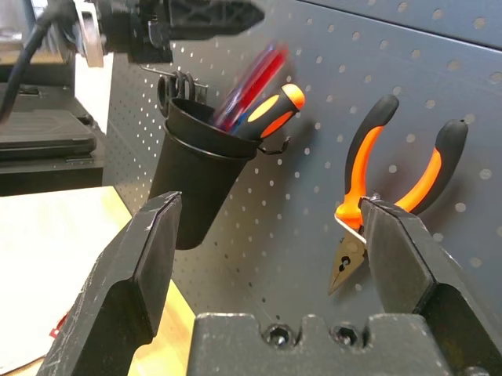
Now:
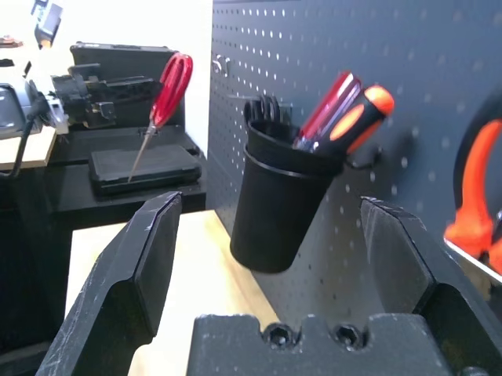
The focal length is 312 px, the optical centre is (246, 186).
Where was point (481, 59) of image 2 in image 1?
[370, 73]
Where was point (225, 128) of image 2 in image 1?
[130, 99]
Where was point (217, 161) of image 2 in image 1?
[119, 134]
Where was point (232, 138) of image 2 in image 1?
[138, 111]
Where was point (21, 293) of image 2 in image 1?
out of view
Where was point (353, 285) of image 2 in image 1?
[255, 258]
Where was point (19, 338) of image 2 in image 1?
out of view
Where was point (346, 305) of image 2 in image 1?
[248, 276]
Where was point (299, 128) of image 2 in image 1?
[215, 110]
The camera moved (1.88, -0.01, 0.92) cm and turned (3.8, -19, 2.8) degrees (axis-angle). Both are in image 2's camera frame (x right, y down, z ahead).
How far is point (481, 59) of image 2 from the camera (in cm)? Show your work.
Same point in image 1: (370, 73)
Lens distortion: small
Without the rotation = (370, 73) rotated by (-3.8, 19, -2.8) degrees = (501, 65)
Shift in x = 501 - 481 = 20 px
Pixels from centre = 501 - 246 = 255 px
Depth = (focal length * move right - pixels from centre * move ahead) / shift = (312 * 1.88 - 255 * 0.92) / 20 = (586.56 - 234.6) / 20 = 351.96 / 20 = 17.6 cm
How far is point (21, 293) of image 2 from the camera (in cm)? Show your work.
Same point in image 1: out of view, so can't triangulate
Depth by eye ≈ 86.9 cm
